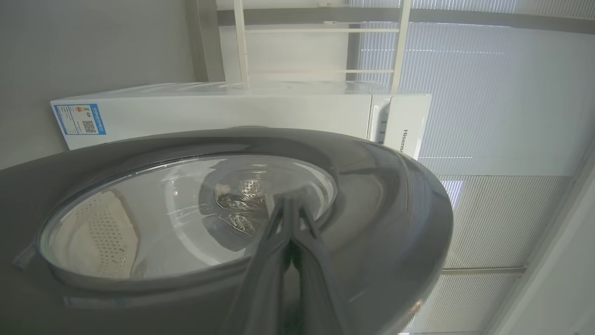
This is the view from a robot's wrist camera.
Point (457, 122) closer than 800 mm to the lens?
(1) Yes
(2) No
(2) No
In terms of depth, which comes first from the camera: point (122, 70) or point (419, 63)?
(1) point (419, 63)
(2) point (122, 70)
(2) point (122, 70)
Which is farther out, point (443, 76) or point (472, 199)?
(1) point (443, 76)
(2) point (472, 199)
(2) point (472, 199)
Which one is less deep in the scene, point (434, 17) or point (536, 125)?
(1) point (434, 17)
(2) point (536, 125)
(1) point (434, 17)
